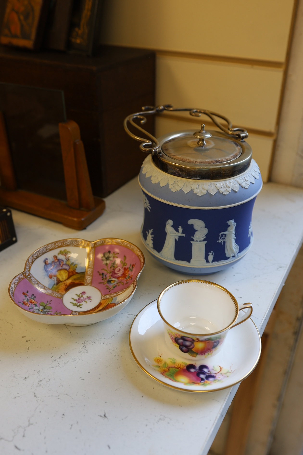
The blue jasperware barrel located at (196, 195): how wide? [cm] 11.3 cm
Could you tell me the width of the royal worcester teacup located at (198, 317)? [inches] 2.8 in
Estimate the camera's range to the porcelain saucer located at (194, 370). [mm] 484 mm
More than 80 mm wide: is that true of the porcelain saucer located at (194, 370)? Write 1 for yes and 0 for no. 1
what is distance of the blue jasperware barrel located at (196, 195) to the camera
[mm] 527 mm
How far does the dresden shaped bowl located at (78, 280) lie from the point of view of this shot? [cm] 58.3 cm
